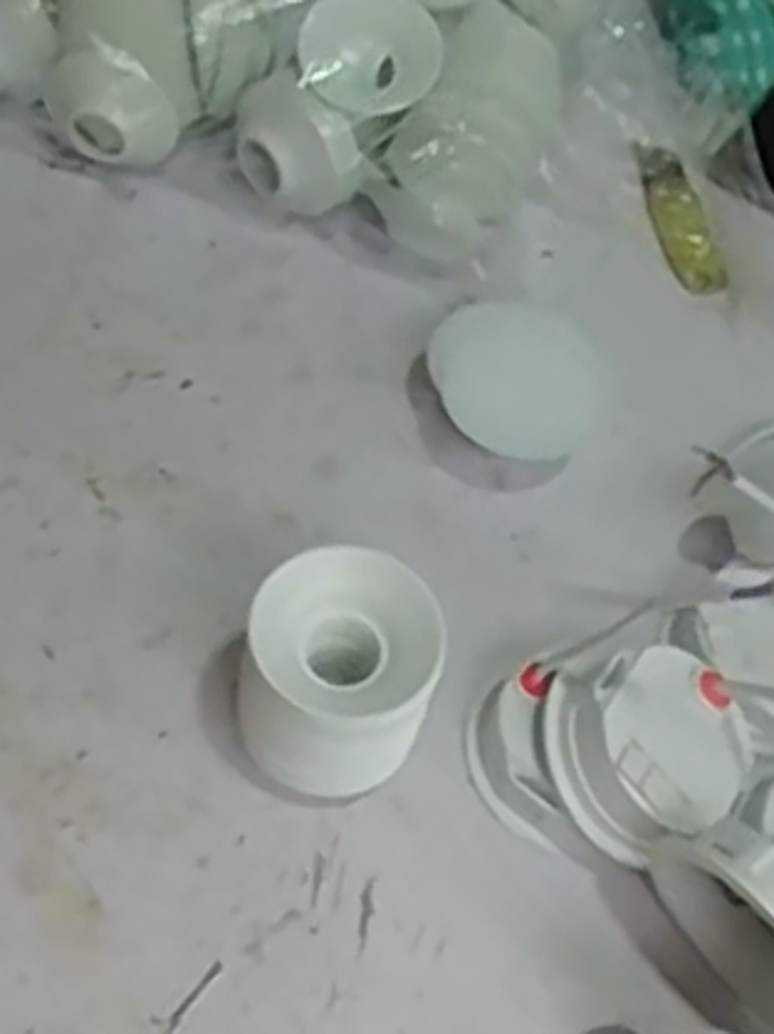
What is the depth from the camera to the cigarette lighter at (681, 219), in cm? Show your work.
Edge pixels: (649, 146), (708, 294)
True size parallel to the image plane ≈ 6.8 cm
Size in pixels = √((708 - 649)² + (294 - 146)²) = 159 px
Focal length ≈ 1430 px
Distance = focal length × true size / size in pixels = 1430 × 6.8 / 159 = 61.2 cm
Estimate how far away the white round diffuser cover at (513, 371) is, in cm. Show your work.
Edge pixels: (429, 378), (603, 378)
True size parallel to the image plane ≈ 6.5 cm
Size in pixels = 603 - 429 = 174 px
Distance = focal length × true size / size in pixels = 1430 × 6.5 / 174 = 53.4 cm
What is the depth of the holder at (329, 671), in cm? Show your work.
Edge pixels: (341, 546), (341, 798)
True size parallel to the image plane ≈ 7.8 cm
Size in pixels = 798 - 546 = 252 px
Distance = focal length × true size / size in pixels = 1430 × 7.8 / 252 = 44.3 cm
